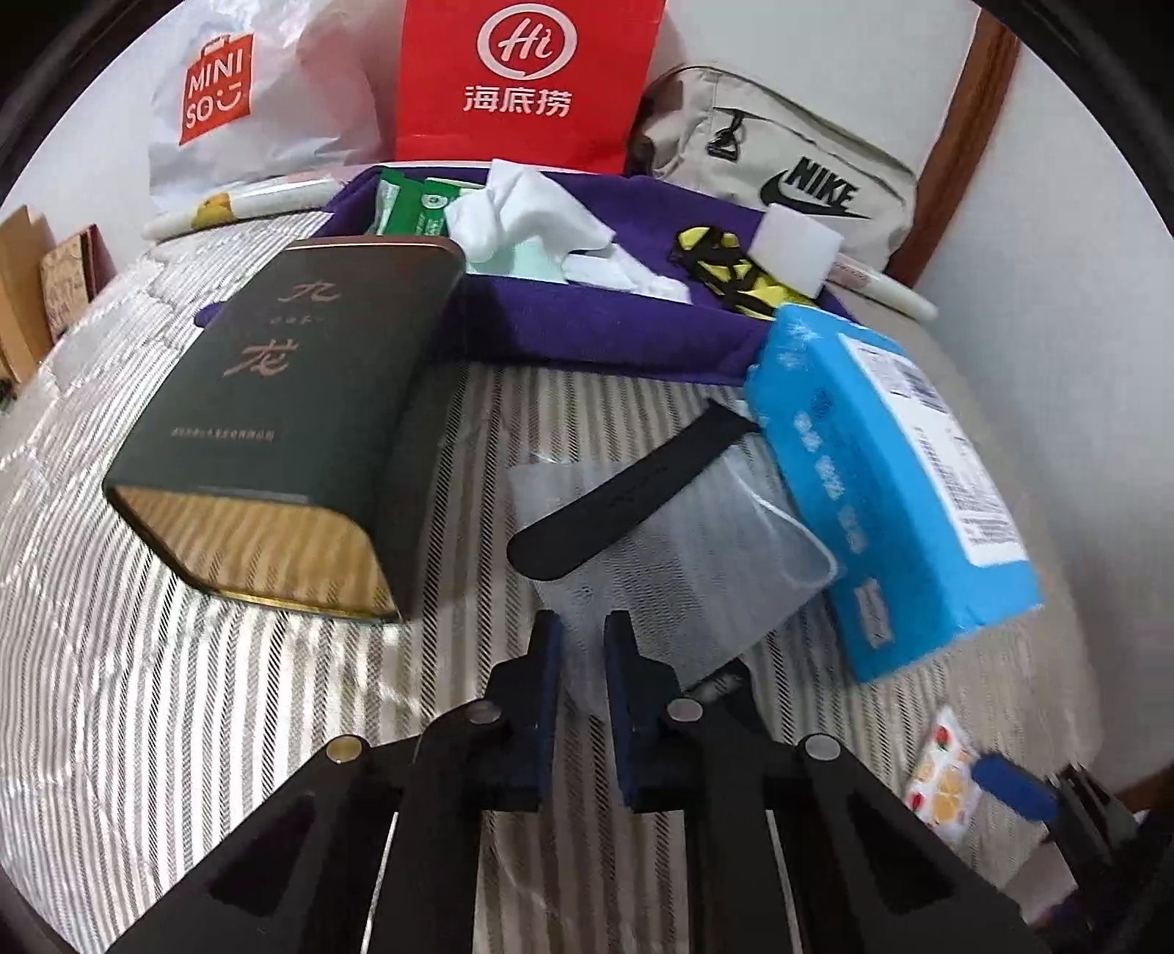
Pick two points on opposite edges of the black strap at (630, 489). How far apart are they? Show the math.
Real span: about 2.0 cm
Opposite edges: (619, 473), (649, 517)
Span in the image = sqrt((649 - 619)^2 + (517 - 473)^2) = 53 px
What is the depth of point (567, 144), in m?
0.320
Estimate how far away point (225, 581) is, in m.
0.099
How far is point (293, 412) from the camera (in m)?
0.079
